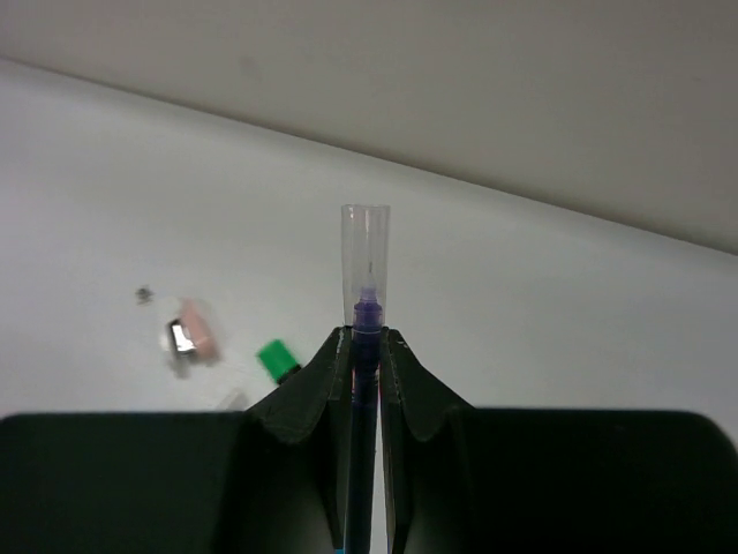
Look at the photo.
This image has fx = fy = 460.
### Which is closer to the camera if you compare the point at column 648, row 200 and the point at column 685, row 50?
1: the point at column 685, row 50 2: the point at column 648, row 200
1

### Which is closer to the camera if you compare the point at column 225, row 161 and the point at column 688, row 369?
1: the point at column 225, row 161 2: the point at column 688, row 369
2

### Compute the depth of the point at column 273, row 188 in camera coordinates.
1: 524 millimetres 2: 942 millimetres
1

